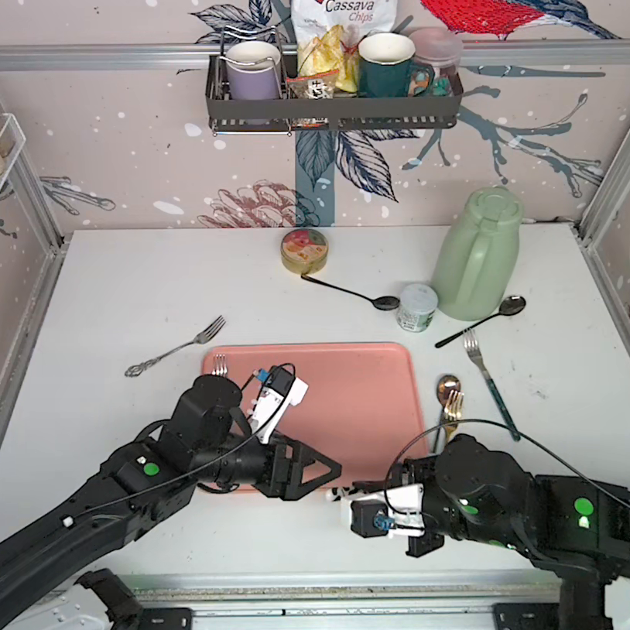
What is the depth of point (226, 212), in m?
1.25
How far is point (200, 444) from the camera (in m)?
0.61
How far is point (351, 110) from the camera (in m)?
0.90
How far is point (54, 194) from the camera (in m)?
1.20
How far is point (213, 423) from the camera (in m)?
0.60
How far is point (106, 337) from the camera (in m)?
1.07
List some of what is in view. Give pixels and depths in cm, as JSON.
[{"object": "black spoon near tin", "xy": [381, 302], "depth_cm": 111.4}, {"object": "ornate silver fork", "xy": [199, 340], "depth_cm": 106.2}, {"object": "green thermos jug", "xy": [476, 259], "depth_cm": 91.9}, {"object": "round gold tin", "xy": [303, 252], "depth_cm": 115.6}]
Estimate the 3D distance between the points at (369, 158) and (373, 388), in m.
0.49
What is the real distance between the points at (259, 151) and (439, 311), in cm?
48.3
